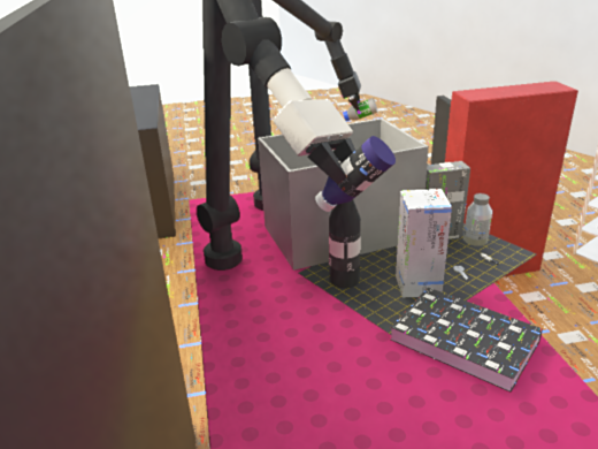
the bottle at (477,221) behind the box at (422,241) (depth)	18.4 cm
pixel (398,197) behind pixel (458,330) (depth)	23.5 cm
pixel (311,236) behind pixel (443,212) (depth)	15.9 cm
pixel (330,220) behind pixel (331,421) (depth)	23.1 cm
estimated depth of pixel (350,388)	84.4 cm
the box at (422,241)–the bottle at (477,221) distance	24.5 cm
3D dist pixel (331,421) to pixel (458,330)	26.9 cm
